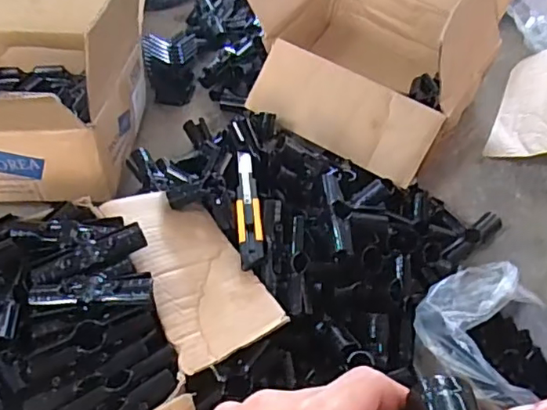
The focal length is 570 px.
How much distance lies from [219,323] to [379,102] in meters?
0.465

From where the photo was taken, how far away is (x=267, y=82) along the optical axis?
977 millimetres

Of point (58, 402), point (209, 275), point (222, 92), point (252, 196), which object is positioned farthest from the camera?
point (222, 92)

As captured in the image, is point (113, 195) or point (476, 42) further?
point (476, 42)

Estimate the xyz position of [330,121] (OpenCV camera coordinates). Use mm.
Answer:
(94, -138, 944)

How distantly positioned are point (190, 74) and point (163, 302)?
1.878ft

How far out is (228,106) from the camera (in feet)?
3.479

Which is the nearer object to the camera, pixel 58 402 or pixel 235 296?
pixel 58 402

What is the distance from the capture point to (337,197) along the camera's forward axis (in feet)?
2.525

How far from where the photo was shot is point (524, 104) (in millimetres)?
1098

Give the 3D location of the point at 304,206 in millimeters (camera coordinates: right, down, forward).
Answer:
(45, 3, 829)

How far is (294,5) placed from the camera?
1.021 meters

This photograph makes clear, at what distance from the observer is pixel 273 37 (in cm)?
98.6

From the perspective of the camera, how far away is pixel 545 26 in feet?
4.153

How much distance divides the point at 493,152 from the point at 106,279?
2.416 feet

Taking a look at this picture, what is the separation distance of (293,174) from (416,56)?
49.1 cm

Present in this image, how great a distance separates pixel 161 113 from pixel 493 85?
27.53 inches

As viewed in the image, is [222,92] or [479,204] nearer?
[479,204]

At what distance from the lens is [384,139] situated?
3.014 feet

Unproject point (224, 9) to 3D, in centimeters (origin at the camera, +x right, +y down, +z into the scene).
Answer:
(-10.3, -41.1, 120.3)

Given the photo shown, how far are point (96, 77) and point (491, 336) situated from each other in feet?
2.045

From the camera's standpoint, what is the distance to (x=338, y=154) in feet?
3.063

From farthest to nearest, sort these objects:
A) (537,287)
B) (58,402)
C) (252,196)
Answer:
(537,287) > (252,196) > (58,402)
